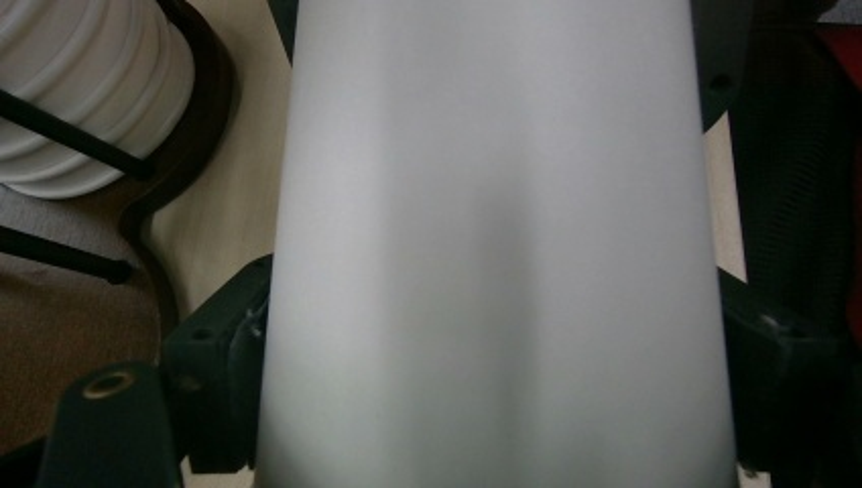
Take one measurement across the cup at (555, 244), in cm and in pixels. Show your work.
Actual span ≈ 6.2 cm
Opposite edges: (275, 244), (712, 244)
Span in the image = 712 - 275 = 437 px
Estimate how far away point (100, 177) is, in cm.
15.5
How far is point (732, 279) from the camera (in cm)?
7.4
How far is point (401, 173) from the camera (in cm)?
5.5
